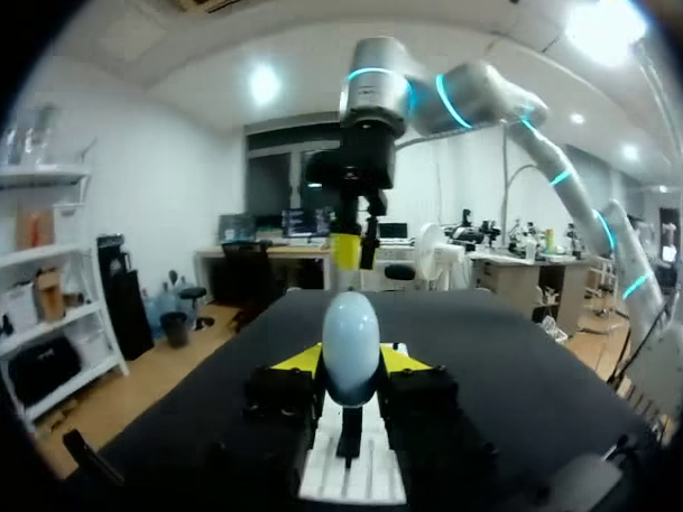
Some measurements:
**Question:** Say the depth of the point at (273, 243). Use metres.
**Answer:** 2.530 m

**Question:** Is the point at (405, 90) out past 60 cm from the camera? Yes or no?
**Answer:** no

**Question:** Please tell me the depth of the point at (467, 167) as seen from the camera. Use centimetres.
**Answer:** 238.1 cm

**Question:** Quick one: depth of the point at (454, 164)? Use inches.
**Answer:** 95.2 in

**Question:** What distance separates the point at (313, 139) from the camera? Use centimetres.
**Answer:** 289.8 cm

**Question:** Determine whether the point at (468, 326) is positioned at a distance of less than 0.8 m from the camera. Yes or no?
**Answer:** yes

